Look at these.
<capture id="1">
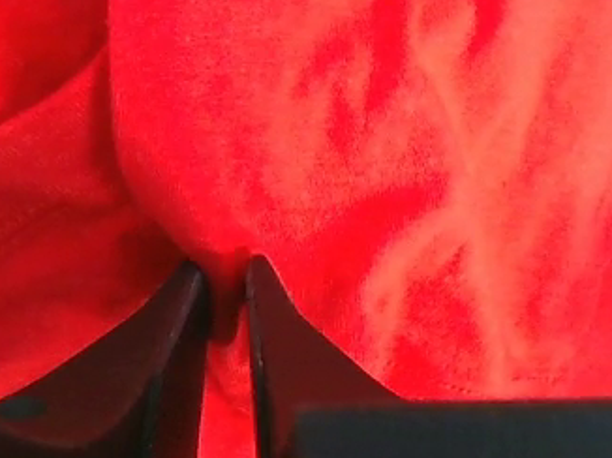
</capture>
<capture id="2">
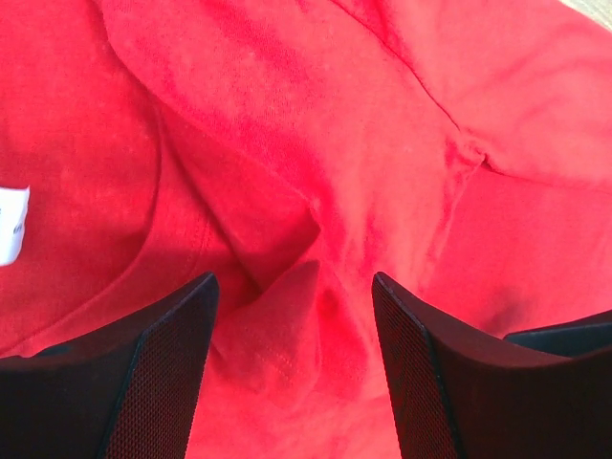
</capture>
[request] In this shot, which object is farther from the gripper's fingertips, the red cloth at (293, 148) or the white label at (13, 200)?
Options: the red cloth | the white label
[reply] the white label
